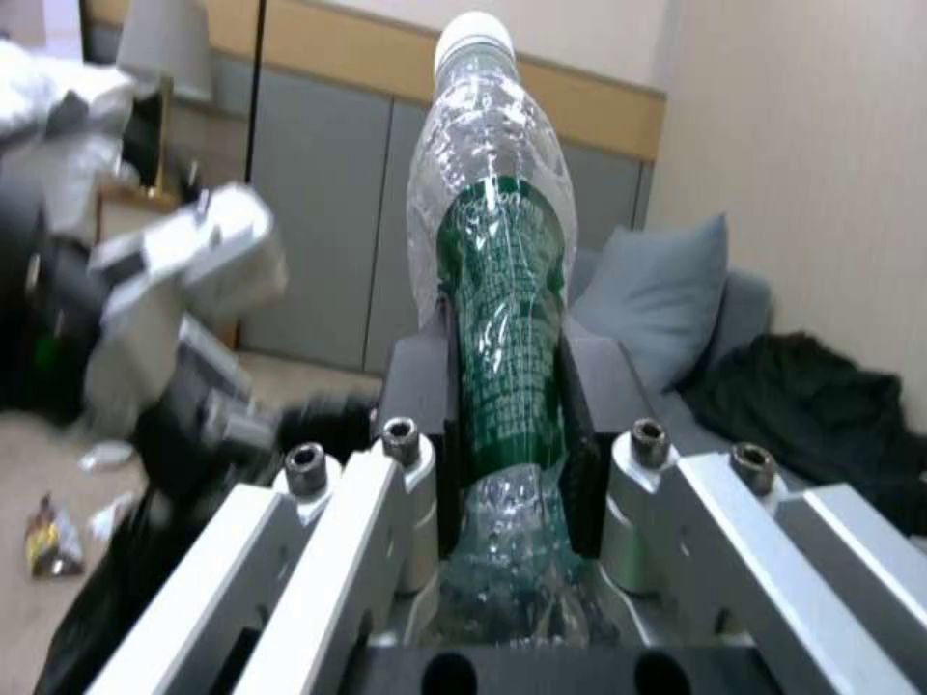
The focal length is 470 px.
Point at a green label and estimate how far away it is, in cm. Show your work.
Pixel: (500, 235)
Endpoints: (459, 328), (560, 322)
Size in the image = sqrt((560 - 459)^2 + (328 - 322)^2) = 101 px
Physical size: about 2.4 cm
Depth = focal length * physical size / size in the image = 470 * 2.4 / 101 = 11.2 cm
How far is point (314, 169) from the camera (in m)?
1.782
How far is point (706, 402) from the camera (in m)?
1.016
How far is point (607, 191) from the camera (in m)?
1.978
